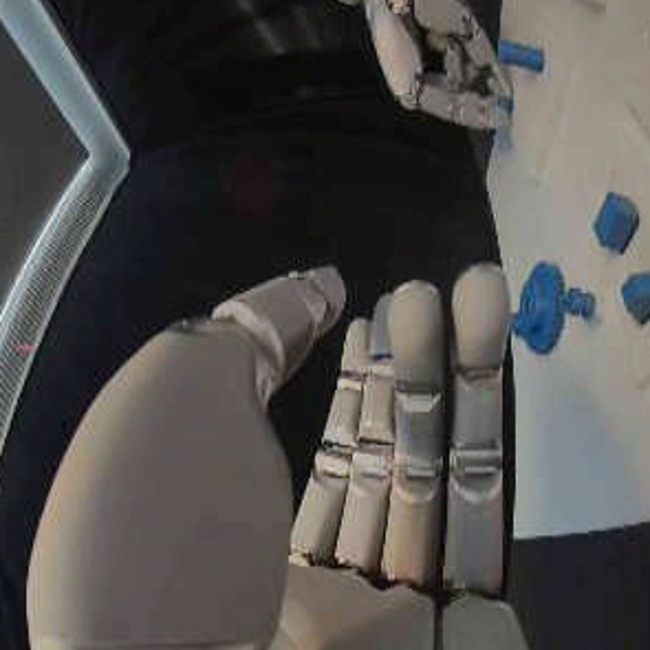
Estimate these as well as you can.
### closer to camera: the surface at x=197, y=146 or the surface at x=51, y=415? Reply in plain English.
Pretty sure it's the surface at x=51, y=415.

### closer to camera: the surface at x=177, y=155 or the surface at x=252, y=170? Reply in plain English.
Pretty sure it's the surface at x=252, y=170.

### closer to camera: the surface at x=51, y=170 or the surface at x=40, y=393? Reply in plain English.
Pretty sure it's the surface at x=40, y=393.

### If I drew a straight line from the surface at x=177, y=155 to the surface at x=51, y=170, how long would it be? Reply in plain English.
It's about 663 mm.

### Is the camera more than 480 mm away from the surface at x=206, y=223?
Yes

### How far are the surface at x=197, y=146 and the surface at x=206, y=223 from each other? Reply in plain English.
Somewhere around 445 mm.

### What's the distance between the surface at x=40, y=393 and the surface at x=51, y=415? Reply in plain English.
Somewhere around 144 mm.

